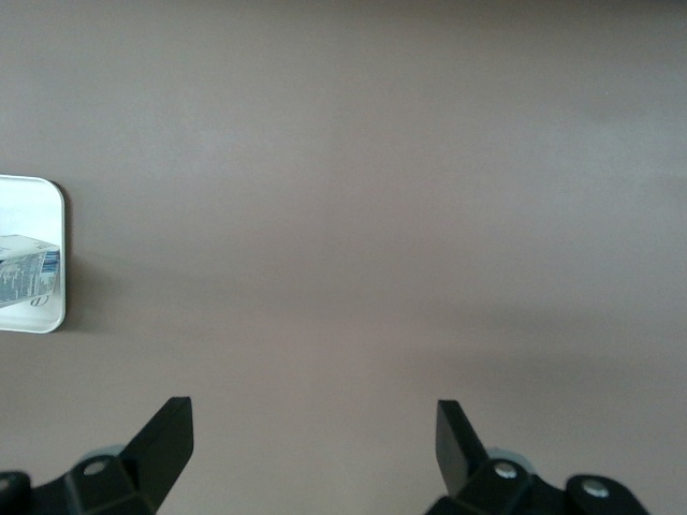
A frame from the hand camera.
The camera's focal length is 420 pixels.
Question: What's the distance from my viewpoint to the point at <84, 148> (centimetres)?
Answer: 56.7

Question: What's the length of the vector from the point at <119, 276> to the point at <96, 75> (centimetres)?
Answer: 27.4

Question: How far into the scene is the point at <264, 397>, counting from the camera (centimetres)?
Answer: 60.3

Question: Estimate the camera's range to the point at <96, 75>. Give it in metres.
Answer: 0.554

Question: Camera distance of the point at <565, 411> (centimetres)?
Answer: 58.8

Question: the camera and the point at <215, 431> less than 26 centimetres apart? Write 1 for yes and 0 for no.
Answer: 0

